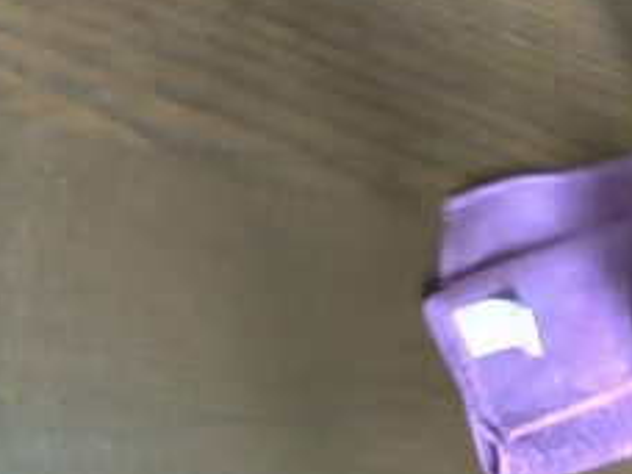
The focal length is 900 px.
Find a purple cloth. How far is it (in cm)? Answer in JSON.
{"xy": [572, 245], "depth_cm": 37.9}
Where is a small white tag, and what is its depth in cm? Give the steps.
Location: (497, 325)
Edge pixels: (458, 327), (536, 327)
Size in pixels = 536 - 458 = 78 px
Actual size ≈ 3.3 cm
Distance from the camera = focal length · actual size / size in pixels = 900 · 3.3 / 78 = 38.1 cm
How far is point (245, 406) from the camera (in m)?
0.341
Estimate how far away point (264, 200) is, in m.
0.355
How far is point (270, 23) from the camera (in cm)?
36.5
